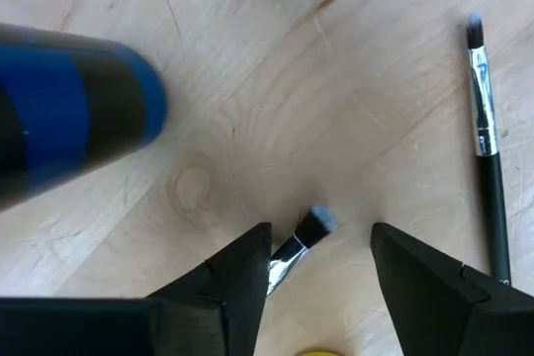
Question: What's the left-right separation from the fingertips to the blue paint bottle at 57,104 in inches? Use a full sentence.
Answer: Relative to the jaws, the side-to-side position of the blue paint bottle at 57,104 is 2.0 in to the left.

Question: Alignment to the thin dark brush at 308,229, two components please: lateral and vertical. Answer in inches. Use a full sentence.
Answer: The lateral and vertical move bringing the gripper in line with the thin dark brush at 308,229 is 0.2 in to the left and 0.2 in up.

